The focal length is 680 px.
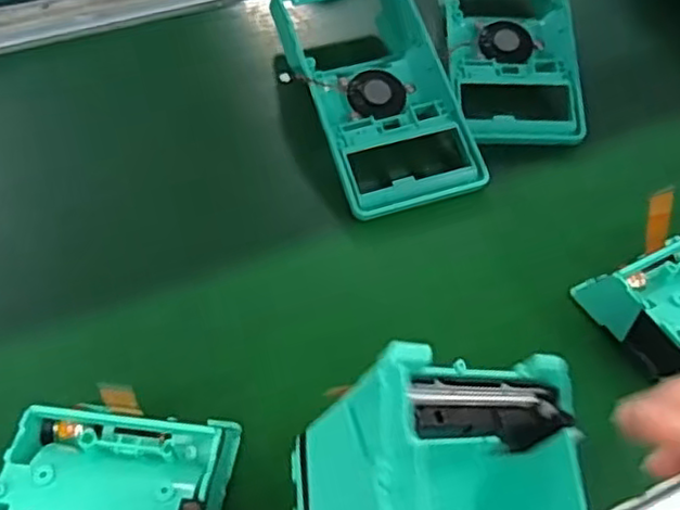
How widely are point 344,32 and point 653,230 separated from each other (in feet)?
0.876

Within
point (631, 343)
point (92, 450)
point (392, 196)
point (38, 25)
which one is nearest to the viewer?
point (92, 450)

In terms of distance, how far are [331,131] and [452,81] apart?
0.293 feet

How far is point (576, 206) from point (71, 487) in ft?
0.924

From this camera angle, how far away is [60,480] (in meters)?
0.254

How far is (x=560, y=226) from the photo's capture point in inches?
14.70

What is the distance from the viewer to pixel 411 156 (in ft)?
1.332

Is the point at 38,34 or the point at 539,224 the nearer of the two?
the point at 539,224

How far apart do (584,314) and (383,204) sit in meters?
0.115

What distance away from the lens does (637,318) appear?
295 millimetres

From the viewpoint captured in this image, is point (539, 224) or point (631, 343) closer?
point (631, 343)

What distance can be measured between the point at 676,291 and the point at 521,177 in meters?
0.128

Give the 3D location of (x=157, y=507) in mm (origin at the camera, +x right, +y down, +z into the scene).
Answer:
(-61, 84, 247)

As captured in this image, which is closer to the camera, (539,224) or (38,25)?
(539,224)

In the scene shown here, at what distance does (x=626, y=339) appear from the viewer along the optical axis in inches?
12.29

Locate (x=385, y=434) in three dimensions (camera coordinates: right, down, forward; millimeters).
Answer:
(11, 40, 162)

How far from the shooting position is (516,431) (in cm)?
20.5

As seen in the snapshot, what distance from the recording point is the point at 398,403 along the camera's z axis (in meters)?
0.161

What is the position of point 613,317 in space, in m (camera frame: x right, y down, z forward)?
(0.125, 0.028, 0.314)

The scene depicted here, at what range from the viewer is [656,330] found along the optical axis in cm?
28.9

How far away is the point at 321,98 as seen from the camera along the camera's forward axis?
38.6 centimetres

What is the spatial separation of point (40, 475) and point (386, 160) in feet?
0.787

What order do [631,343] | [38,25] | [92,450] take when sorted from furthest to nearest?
1. [38,25]
2. [631,343]
3. [92,450]
